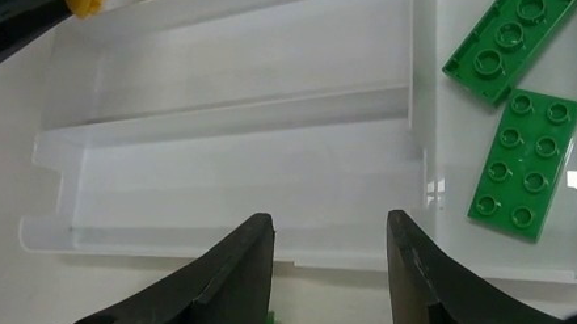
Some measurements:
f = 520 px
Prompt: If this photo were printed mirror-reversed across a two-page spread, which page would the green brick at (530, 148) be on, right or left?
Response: Left

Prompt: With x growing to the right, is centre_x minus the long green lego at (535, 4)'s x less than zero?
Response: Yes

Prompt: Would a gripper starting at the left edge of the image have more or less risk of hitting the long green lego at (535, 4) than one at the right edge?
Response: Less

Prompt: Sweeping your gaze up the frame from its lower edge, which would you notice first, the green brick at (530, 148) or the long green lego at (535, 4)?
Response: The green brick

